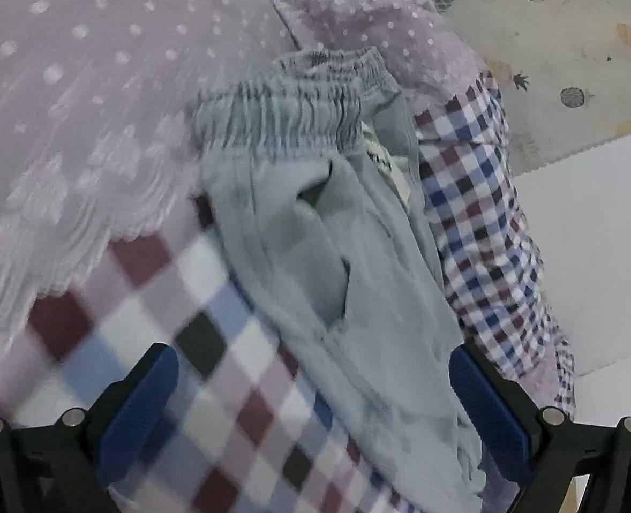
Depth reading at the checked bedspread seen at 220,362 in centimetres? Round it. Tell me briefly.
The distance from the camera to the checked bedspread seen at 220,362 is 14 cm.
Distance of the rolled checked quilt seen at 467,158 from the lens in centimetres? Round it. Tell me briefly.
The rolled checked quilt seen at 467,158 is at a depth of 43 cm.
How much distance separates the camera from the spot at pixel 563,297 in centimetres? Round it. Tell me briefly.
In camera coordinates, the spot at pixel 563,297 has a depth of 97 cm.
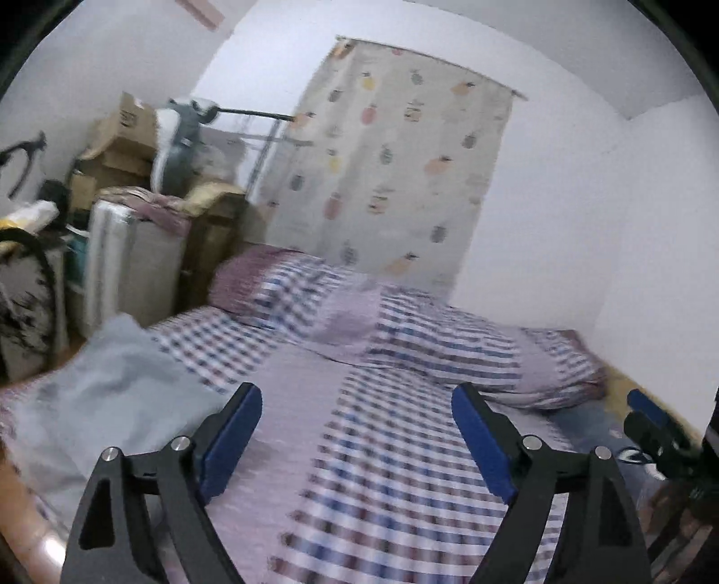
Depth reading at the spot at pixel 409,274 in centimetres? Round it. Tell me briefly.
The distance from the camera to the spot at pixel 409,274 is 145 cm.
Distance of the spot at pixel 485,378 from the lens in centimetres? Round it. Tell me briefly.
The spot at pixel 485,378 is at a depth of 102 cm.
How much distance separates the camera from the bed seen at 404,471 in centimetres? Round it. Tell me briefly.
In camera coordinates, the bed seen at 404,471 has a depth of 49 cm.
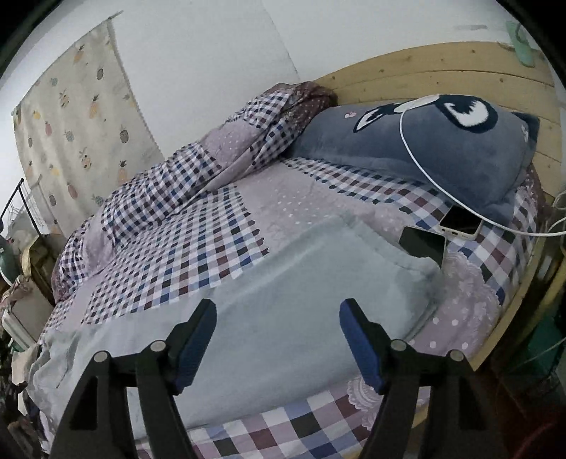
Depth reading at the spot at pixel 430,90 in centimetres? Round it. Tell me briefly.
The distance from the camera to the spot at pixel 430,90 is 42 cm.
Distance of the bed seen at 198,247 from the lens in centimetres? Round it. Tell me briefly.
The bed seen at 198,247 is at a depth of 54 cm.
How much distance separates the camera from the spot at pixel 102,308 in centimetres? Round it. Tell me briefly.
In camera coordinates, the spot at pixel 102,308 has a depth of 47 cm.
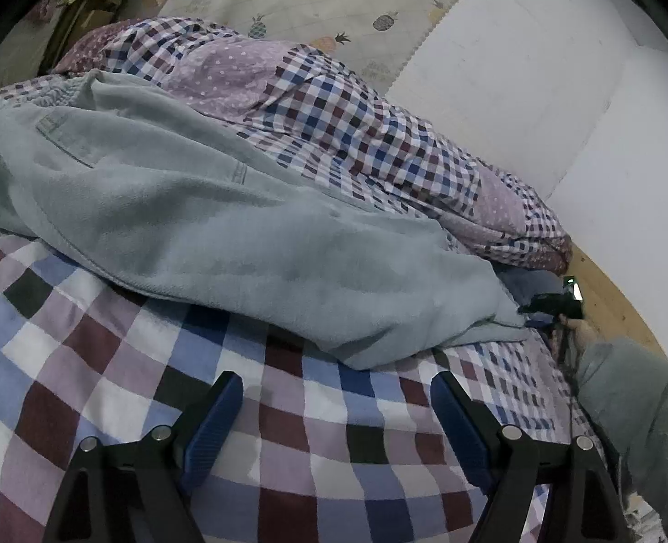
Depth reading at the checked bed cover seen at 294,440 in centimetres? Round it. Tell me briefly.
The distance from the camera to the checked bed cover seen at 294,440 is 11 cm.
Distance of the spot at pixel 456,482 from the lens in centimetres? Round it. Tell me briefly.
The spot at pixel 456,482 is at a depth of 13 cm.
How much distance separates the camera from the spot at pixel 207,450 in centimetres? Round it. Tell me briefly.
In camera coordinates, the spot at pixel 207,450 has a depth of 7 cm.
